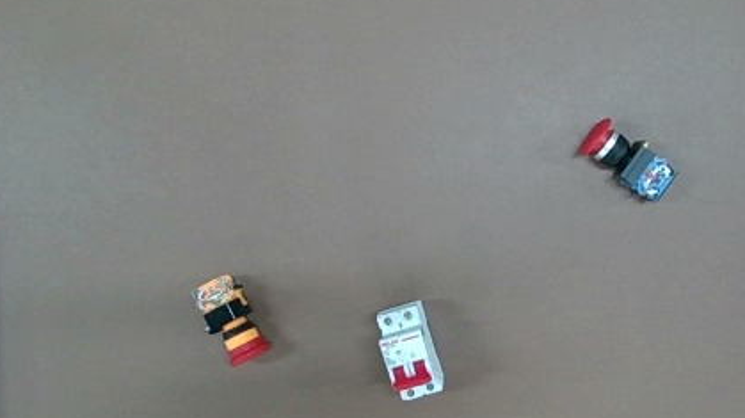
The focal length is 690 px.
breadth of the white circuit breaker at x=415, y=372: 4.0 cm
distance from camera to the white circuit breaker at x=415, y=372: 55.8 cm
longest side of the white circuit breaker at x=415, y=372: 7.7 cm
